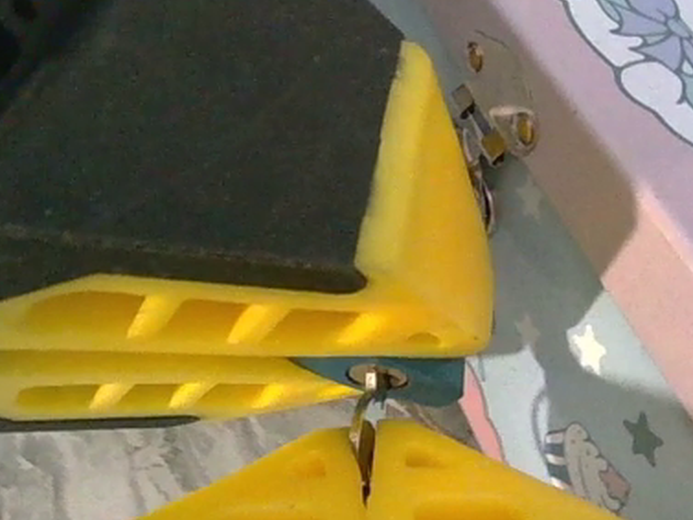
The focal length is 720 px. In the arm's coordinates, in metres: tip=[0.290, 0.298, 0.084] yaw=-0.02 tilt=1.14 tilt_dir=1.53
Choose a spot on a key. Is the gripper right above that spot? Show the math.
Key: pixel (359, 436)
Spot straight below the gripper: (367, 465)
Error right in the picture: about -0.001 m
Error up in the picture: about 0.001 m
Picture right, in the arm's axes = (cos(yaw), sin(yaw)) = (cos(-0.02), sin(-0.02)) = (1.000, -0.020)
Picture up, in the arm's axes = (-sin(yaw), cos(yaw)) = (0.020, 1.000)
Move = error right * picture right + error up * picture up = -0.001 * (1.000, -0.020) + 0.001 * (0.020, 1.000) = (-0.001, 0.001) m
New position = tip + move = (0.290, 0.298) + (-0.001, 0.001) = (0.289, 0.299) m
Length of the move = sqrt((-0.001)^2 + 0.001^2) = 0.001 m
Lined up (within 0.02 m)? 0.001 < 0.02, so yes
